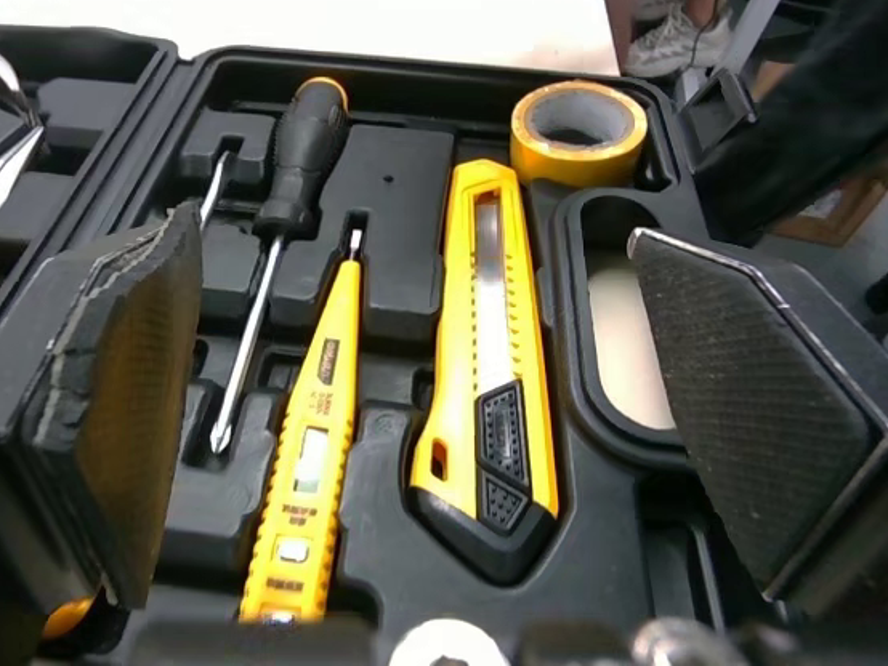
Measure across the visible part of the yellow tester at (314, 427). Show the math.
Physical size ≈ 1.8 cm
Edges: (285, 421), (352, 436)
Apparent size = sqrt((352 - 285)^2 + (436 - 421)^2) = 69 px
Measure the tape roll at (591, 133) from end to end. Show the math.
Physical size ≈ 4.5 cm
Edges: (512, 133), (645, 133)
Apparent size = 645 - 512 = 133 px
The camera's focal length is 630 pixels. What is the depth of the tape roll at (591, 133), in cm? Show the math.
Depth = focal length * physical size / apparent size = 630 * 4.5 / 133 = 21.3 cm
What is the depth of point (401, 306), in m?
0.18
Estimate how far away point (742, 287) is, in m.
0.07
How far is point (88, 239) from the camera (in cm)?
19.3
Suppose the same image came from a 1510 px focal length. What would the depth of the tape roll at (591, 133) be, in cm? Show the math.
Depth = focal length * physical size / apparent size = 1510 * 4.5 / 133 = 51.1 cm
